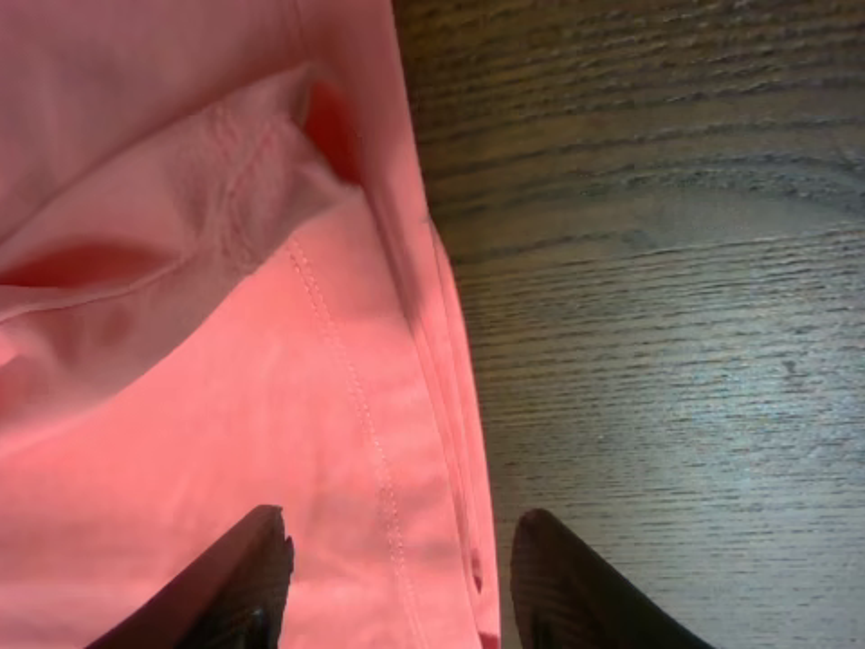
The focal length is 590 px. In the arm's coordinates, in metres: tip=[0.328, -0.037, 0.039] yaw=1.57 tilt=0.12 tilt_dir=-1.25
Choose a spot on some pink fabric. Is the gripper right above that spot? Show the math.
Pink fabric: pixel (101, 388)
Going straight down, the gripper lands at: (423, 379)
Gap right in the image ≈ -0.081 m
Gap up in the image ≈ -0.007 m
Image right, in the arm's axes = (cos(yaw), sin(yaw)) = (cos(1.57), sin(1.57)) = (0.001, 1.000)
Image up, in the arm's axes = (-sin(yaw), cos(yaw)) = (-1.000, 0.001)
Move = gap right × image right + gap up × image up = -0.081 × (0.001, 1.000) + (-0.007) × (-1.000, 0.001) = (0.007, -0.081) m
Goal = tip + move = (0.328, -0.037) + (0.007, -0.081) = (0.335, -0.118) m
Distance to move = √(0.007² + (-0.081)²) = 0.081 m
Lined up (within 0.02 m)? 0.081 ≥ 0.02, so no
